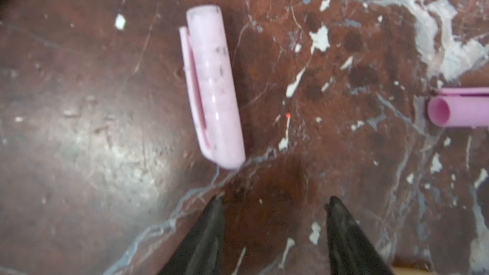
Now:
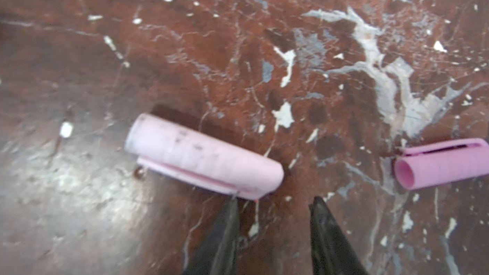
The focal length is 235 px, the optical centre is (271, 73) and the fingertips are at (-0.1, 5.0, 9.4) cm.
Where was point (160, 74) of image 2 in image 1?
out of view
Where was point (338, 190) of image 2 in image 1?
[368, 120]
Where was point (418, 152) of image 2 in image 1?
[454, 93]
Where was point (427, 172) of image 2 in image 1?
[463, 112]
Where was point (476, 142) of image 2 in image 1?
out of view
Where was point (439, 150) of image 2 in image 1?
[477, 95]
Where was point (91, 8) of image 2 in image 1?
out of view
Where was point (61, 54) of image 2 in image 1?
out of view
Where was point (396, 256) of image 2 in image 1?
[421, 195]
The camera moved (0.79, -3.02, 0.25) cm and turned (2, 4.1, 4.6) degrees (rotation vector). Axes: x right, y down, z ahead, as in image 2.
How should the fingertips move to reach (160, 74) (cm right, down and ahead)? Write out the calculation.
Match in image 1: out of view, so can't triangulate
Depth by eye ≈ 9.4 cm
Right of the camera = (x - centre x) * depth / focal length = (160 - 271) * 9.4 / 235 = -4.4 cm
Down from the camera = (y - centre y) * depth / focal length = (74 - 73) * 9.4 / 235 = 0.0 cm
Offset = (right, down, depth) - fingertips = (-4.4, 0.0, 9.4) - (-0.1, 5.0, 9.4) = (-4.3, -5.0, 0.0) cm
Between the fingers? no
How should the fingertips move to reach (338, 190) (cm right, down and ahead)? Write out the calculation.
Match in image 1: (368, 120)
Lens distortion: small
Without the rotation = (368, 120) rotated by (-2, -4.1, -4.6) degrees = (353, 120)
Parallax in y = 120 - 190 = -70 px
Pixels from centre = 120 - 73 = 47 px
Depth = (focal length * move down - pixels from centre * move ahead) / parallax = (235 * (-3.02) - 47 * 0.25) / (-70) = (-709.7 - 11.75) / (-70) = -721.45 / (-70) = 10.3 cm
Right of the camera ≈ 2.9 cm
Down from the camera ≈ 4.8 cm
Offset = (right, down, depth) - fingertips = (2.9, 4.8, 10.3) - (-0.1, 5.0, 9.4) = (3.0, -0.2, 0.9) cm
Between the fingers? maybe
